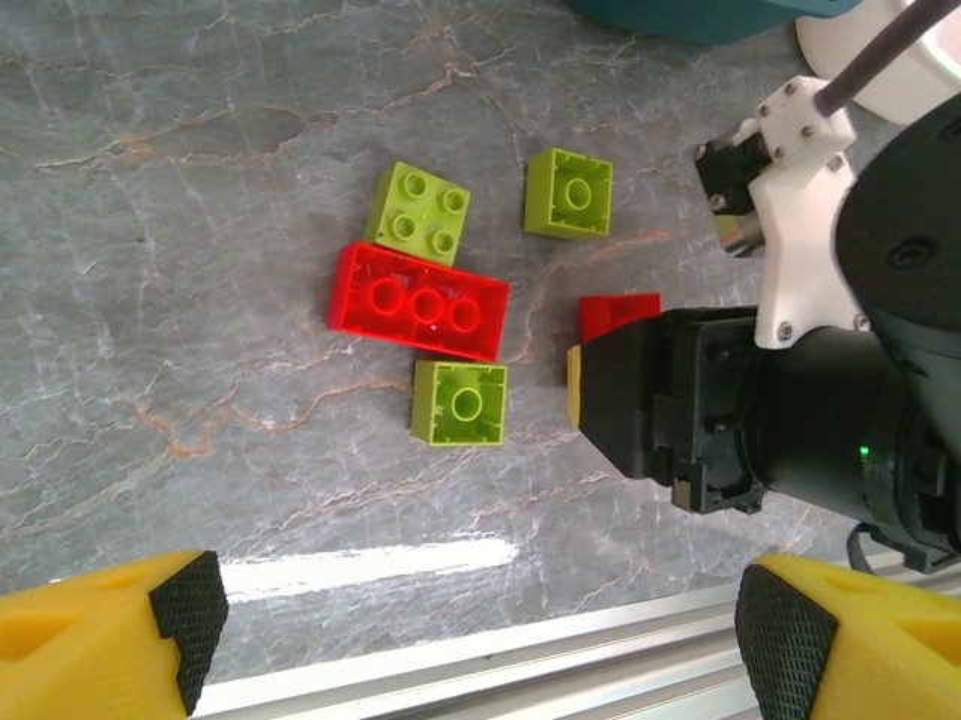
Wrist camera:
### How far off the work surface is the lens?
roughly 22.4 centimeters

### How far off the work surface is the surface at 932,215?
roughly 17.5 centimeters

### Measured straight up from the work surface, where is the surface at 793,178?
roughly 11.1 centimeters

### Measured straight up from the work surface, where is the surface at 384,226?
roughly 1.9 centimeters

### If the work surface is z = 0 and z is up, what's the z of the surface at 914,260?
roughly 17.4 centimeters

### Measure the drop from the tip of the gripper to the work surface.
roughly 14.3 centimeters

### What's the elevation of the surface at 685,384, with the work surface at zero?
roughly 9.7 centimeters

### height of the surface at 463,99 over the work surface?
roughly 0.0 centimeters

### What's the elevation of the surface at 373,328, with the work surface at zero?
roughly 1.9 centimeters

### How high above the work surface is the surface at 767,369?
roughly 10.7 centimeters

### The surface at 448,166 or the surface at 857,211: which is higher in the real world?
the surface at 857,211

